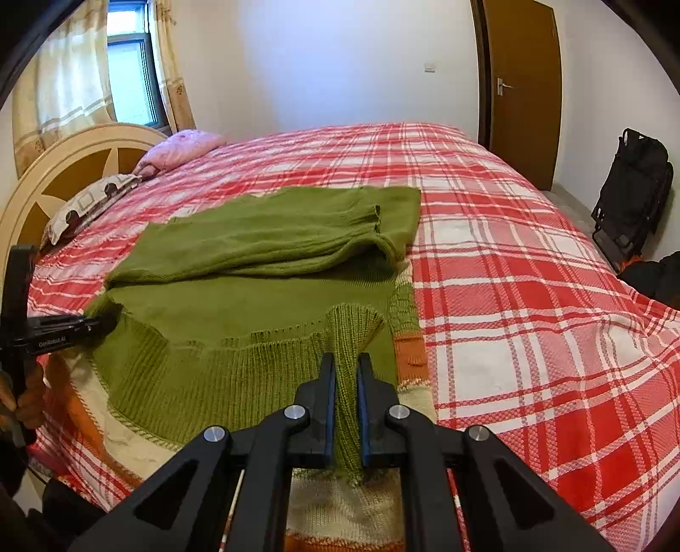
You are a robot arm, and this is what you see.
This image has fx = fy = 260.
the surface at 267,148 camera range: 86.3 cm.
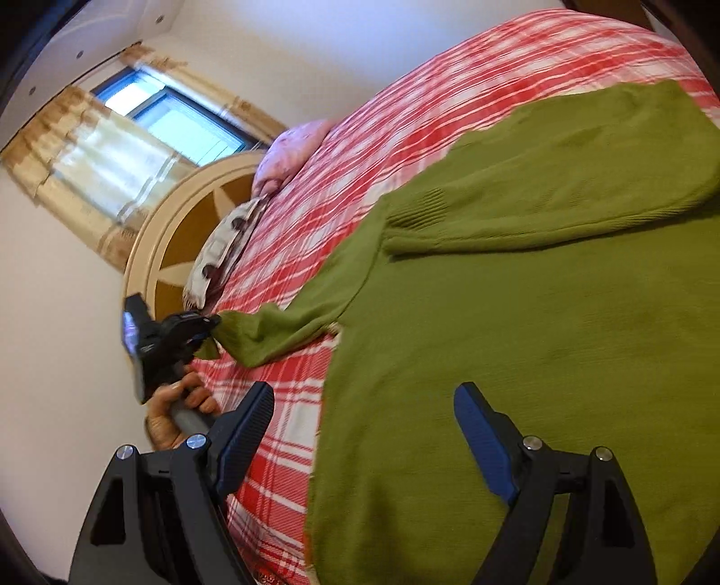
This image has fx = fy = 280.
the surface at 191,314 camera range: 30.0 cm.
